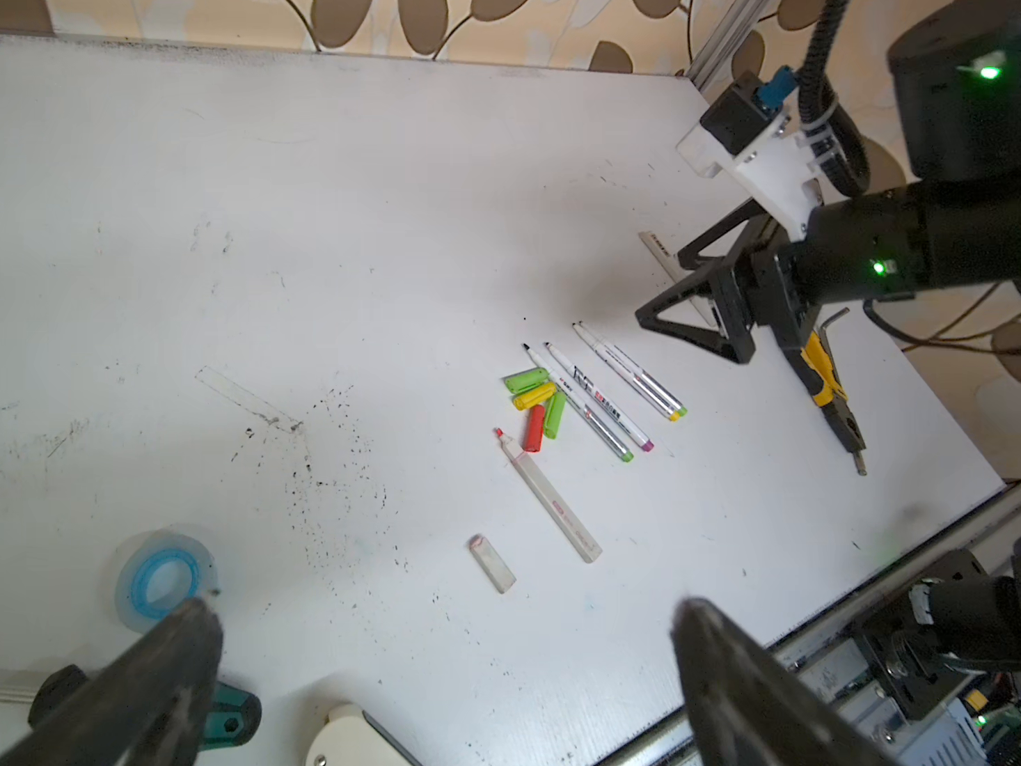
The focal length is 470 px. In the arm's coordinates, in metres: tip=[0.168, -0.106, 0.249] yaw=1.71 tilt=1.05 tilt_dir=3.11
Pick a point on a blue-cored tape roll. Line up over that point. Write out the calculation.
Blue-cored tape roll: pixel (168, 551)
Going straight down, the gripper lands at: (336, 659)
Offset right in the image ~ -0.108 m
Offset up in the image ~ 0.053 m
Image right, in the arm's axes = (cos(yaw), sin(yaw)) = (cos(1.71), sin(1.71)) = (-0.139, 0.990)
Image up, in the arm's axes = (-sin(yaw), cos(yaw)) = (-0.990, -0.139)
Move = offset right * image right + offset up * image up = -0.108 * (-0.139, 0.990) + 0.053 * (-0.990, -0.139) = (-0.037, -0.114) m
Goal = tip + move = (0.168, -0.106) + (-0.037, -0.114) = (0.131, -0.220) m
Length of the move = sqrt((-0.037)**2 + (-0.114)**2) = 0.120 m
Lined up before the move (within 0.02 m)? 0.120 >= 0.02, so no
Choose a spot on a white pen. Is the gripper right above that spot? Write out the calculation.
White pen: pixel (628, 426)
Going straight down, the gripper lands at: (336, 659)
Offset right in the image ~ 0.243 m
Offset up in the image ~ 0.173 m
Image right, in the arm's axes = (cos(yaw), sin(yaw)) = (cos(1.71), sin(1.71)) = (-0.139, 0.990)
Image up, in the arm's axes = (-sin(yaw), cos(yaw)) = (-0.990, -0.139)
Move = offset right * image right + offset up * image up = 0.243 * (-0.139, 0.990) + 0.173 * (-0.990, -0.139) = (-0.205, 0.217) m
Goal = tip + move = (0.168, -0.106) + (-0.205, 0.217) = (-0.037, 0.111) m
Length of the move = sqrt((-0.205)**2 + 0.217**2) = 0.299 m
Lined up (within 0.02 m)? 0.299 >= 0.02, so no
